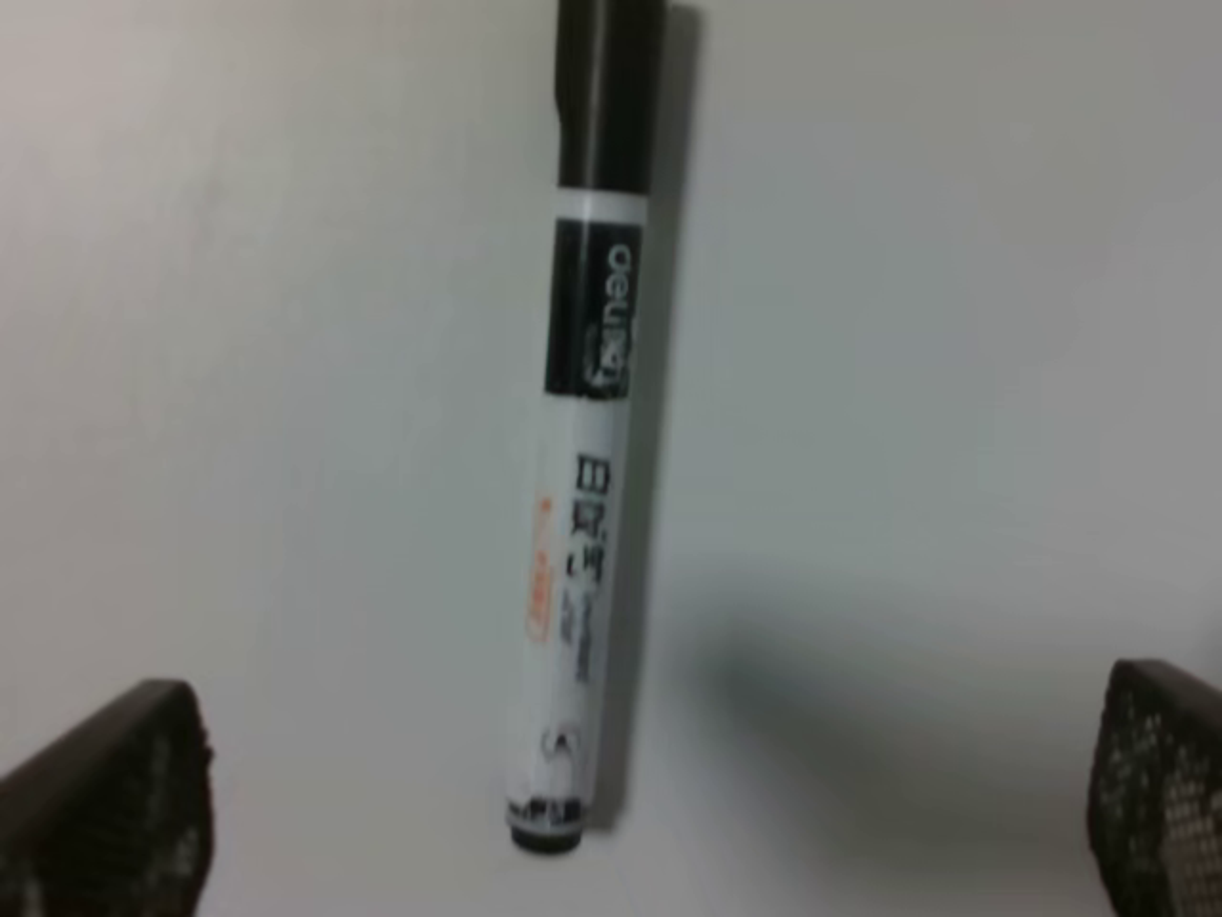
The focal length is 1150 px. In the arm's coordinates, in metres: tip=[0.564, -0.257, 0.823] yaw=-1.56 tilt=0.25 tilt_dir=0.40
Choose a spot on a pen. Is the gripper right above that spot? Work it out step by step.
Pen: pixel (590, 440)
Where the gripper would land: (679, 562)
Offset right in the picture ~ -0.014 m
Offset up in the picture ~ 0.023 m
Picture right, in the arm's axes = (cos(yaw), sin(yaw)) = (cos(-1.56), sin(-1.56)) = (0.011, -1.000)
Picture up, in the arm's axes = (-sin(yaw), cos(yaw)) = (1.000, 0.011)
Move = offset right * picture right + offset up * picture up = -0.014 * (0.011, -1.000) + 0.023 * (1.000, 0.011) = (0.023, 0.014) m
Goal = tip + move = (0.564, -0.257) + (0.023, 0.014) = (0.587, -0.243) m
Length of the move = sqrt(0.023**2 + 0.014**2) = 0.027 m
Lined up (within 0.02 m)? 0.027 >= 0.02, so no
